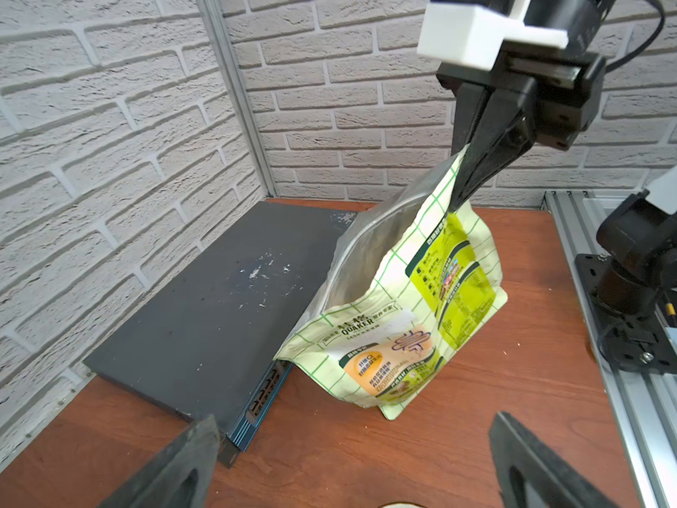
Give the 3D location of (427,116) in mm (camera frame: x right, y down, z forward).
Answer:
(193, -277, 609)

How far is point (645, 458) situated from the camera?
0.263 metres

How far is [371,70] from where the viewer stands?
1.971ft

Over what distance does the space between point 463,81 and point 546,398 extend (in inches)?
13.44

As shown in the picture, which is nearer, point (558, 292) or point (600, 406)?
point (600, 406)

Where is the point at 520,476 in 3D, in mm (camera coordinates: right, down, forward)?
(50, 57, 73)

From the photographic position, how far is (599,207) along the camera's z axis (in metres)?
0.550

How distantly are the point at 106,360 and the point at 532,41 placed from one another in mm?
588

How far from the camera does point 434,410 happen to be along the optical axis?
1.101 feet

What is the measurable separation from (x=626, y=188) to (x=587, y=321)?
1.241 feet

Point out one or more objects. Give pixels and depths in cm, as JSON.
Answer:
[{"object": "open pouch", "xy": [395, 342], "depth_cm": 22.4}]

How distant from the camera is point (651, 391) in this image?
0.999 ft

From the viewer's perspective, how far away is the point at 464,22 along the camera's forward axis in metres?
0.135

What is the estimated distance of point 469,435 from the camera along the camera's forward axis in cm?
30.8

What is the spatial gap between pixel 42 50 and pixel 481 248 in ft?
2.014

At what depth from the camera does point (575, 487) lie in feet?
0.192

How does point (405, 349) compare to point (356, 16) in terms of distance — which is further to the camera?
point (356, 16)

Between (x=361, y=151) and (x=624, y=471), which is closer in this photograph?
(x=624, y=471)
